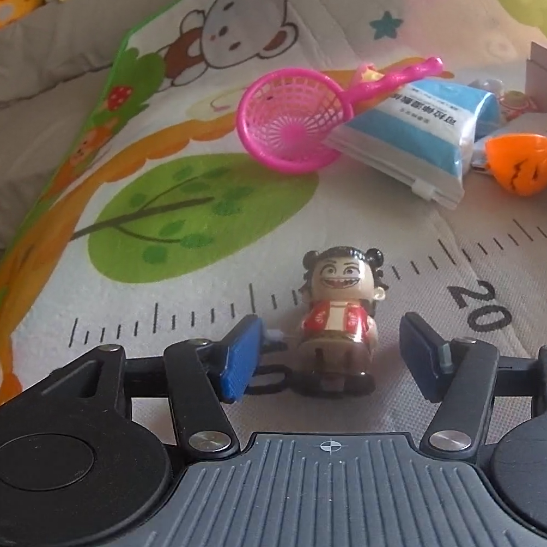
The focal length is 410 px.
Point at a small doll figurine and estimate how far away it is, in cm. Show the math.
Position in the image: (344, 286)
Edge pixels: (338, 394), (345, 246)
Span in pixels = √((345 - 338)² + (394 - 246)²) = 148 px
Physical span ≈ 5.8 cm
Depth = focal length · physical span / span in pixels = 410 · 5.8 / 148 = 16.1 cm
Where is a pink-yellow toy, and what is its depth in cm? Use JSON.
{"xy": [290, 109], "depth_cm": 29.6}
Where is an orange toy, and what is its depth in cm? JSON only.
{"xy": [523, 163], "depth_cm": 20.7}
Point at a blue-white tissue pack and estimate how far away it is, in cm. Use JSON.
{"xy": [420, 135], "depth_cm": 22.5}
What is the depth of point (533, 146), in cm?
20.3
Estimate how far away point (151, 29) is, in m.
0.649
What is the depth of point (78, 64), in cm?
101.0
